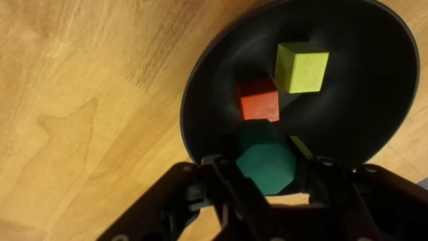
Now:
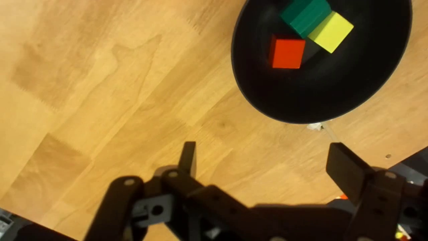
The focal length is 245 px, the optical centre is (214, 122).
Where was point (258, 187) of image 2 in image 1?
hidden
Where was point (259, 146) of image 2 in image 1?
hidden
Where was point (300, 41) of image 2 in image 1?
[274, 95]
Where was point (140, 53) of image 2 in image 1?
[75, 121]
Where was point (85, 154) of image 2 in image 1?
[37, 227]
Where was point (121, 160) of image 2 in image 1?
[82, 228]
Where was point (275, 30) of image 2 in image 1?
[242, 78]
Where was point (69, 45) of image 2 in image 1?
out of view
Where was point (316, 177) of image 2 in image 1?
hidden
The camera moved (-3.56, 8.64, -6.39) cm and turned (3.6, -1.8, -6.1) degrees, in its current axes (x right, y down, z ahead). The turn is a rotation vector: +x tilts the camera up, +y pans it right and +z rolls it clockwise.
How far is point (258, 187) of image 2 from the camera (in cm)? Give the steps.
Same point in image 1: hidden, so can't triangulate
Depth ≈ 43.8 cm
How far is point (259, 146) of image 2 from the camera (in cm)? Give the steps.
Same point in image 1: hidden, so can't triangulate
Depth ≈ 38.8 cm
